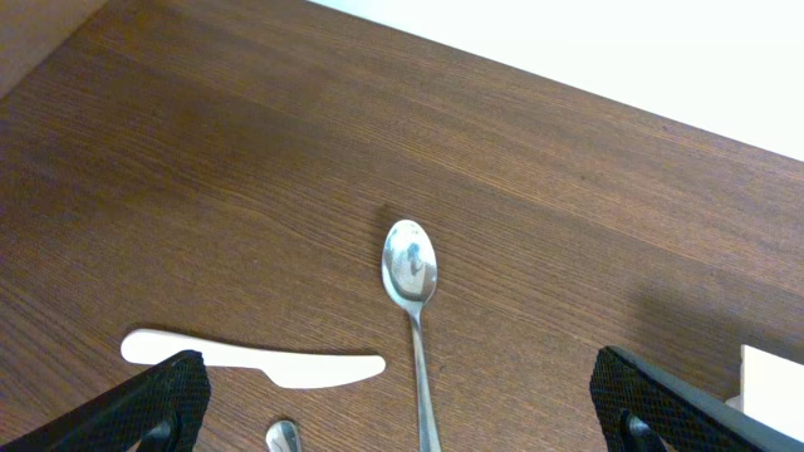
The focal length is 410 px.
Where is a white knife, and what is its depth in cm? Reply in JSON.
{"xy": [299, 371], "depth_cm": 27.6}
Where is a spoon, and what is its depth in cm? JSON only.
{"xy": [408, 255], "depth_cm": 29.6}
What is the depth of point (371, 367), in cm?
28.0
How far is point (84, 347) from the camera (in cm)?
27.6
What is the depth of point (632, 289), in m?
0.317
